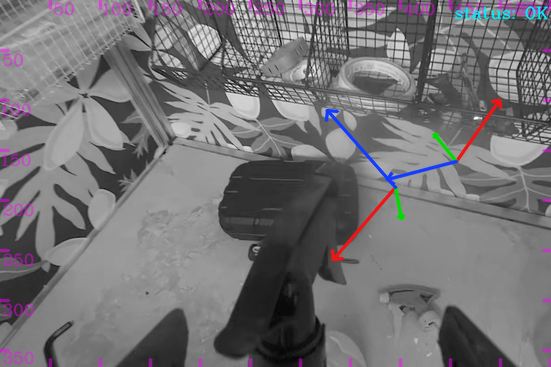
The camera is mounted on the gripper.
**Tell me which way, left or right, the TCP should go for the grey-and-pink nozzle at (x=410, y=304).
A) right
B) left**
A

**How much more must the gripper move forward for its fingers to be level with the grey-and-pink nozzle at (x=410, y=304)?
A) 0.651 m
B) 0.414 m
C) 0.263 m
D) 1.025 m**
C

